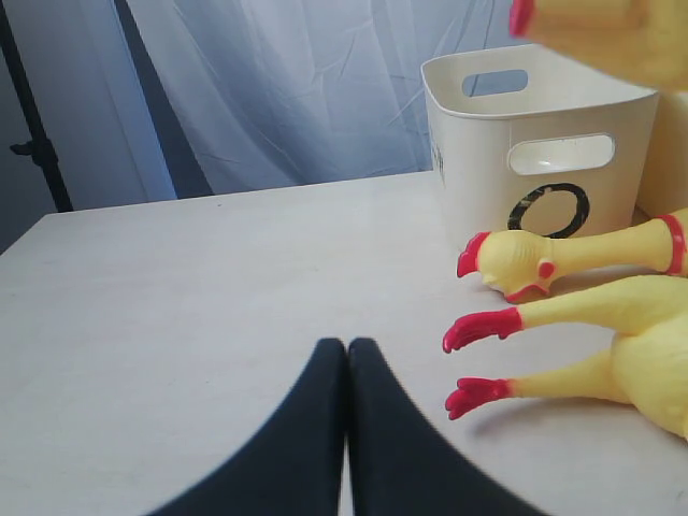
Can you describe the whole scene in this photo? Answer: A dark gripper reaches over a pale tabletop, with yellow and red rubber chickens on the right. A white bin with a handle opening stands behind them, and a pale sheet hangs in the background near a black pole.
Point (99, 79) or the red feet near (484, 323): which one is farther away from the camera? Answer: That's point (99, 79).
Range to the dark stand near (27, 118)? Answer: The depth is 754 millimeters.
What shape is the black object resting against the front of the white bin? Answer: It is shaped like a ring.
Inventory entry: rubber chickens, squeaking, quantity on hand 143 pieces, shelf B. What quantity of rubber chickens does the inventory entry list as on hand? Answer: 143 pieces
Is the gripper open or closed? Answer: The gripper is closed, or very nearly so, with its two dark fingers together.
